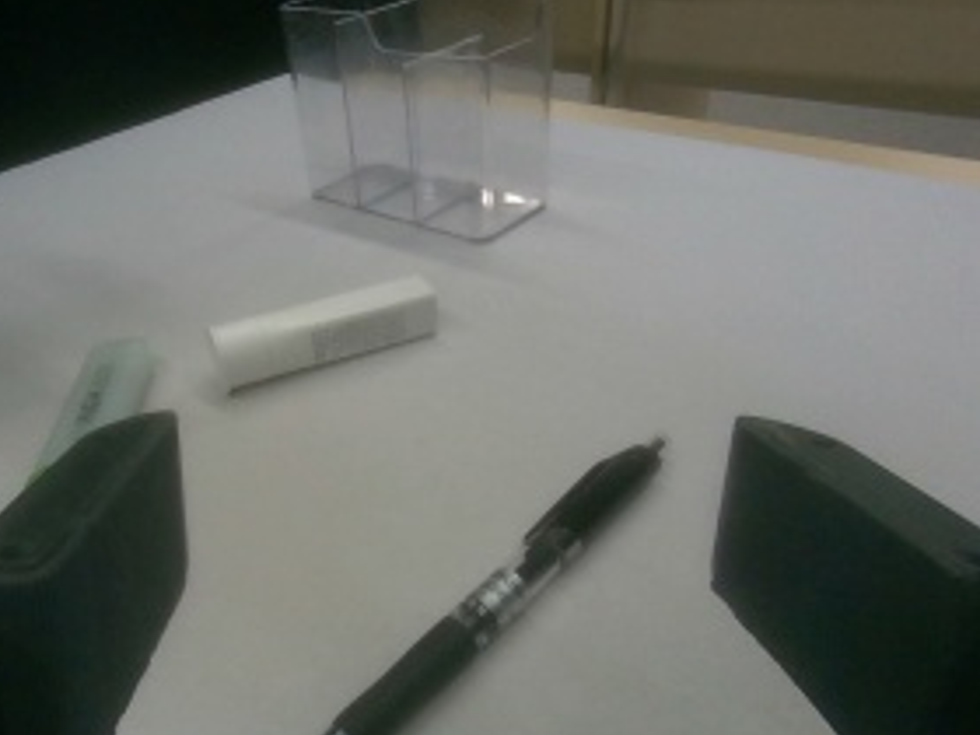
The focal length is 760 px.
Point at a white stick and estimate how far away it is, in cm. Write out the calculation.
Location: (323, 334)
Edges: (214, 361), (434, 301)
Size in the image = sqrt((434 - 214)^2 + (361 - 301)^2) = 228 px
Real size ≈ 8.8 cm
Distance from the camera = focal length * real size / size in the image = 760 * 8.8 / 228 = 29.3 cm
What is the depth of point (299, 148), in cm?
50.9
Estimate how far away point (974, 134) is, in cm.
136.9
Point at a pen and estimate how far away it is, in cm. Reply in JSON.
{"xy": [481, 617], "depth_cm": 18.6}
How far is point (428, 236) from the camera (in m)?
0.385
